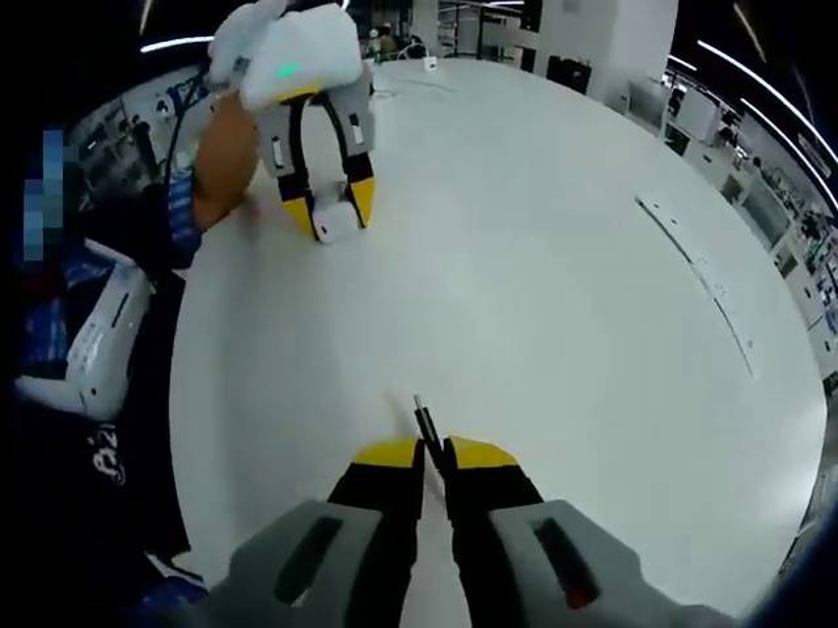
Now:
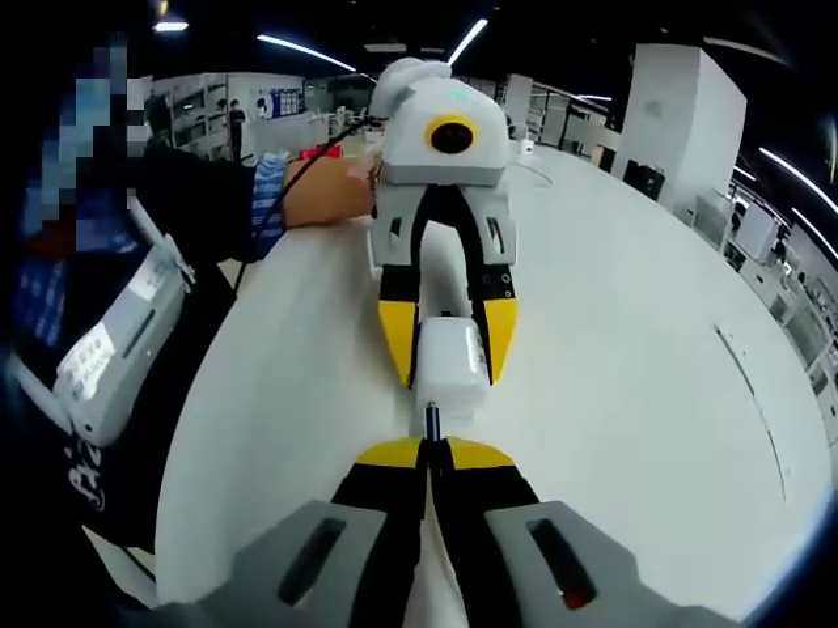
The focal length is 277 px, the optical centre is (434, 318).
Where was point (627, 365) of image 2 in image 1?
[525, 242]
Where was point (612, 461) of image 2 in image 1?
[512, 331]
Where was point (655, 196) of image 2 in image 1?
[583, 88]
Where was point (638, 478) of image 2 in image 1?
[546, 345]
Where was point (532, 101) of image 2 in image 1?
[441, 17]
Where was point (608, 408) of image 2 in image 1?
[502, 284]
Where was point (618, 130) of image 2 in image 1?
[535, 29]
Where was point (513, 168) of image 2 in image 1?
[414, 86]
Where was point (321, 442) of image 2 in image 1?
[266, 372]
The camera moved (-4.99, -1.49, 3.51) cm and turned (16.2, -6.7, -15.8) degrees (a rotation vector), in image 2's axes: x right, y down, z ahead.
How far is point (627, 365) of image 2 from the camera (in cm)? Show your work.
Same point in image 1: (525, 242)
Lens distortion: too large to triangulate
Depth ≈ 19.1 cm
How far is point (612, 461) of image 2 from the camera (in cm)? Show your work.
Same point in image 1: (512, 331)
Lens distortion: too large to triangulate
Depth ≈ 13.1 cm
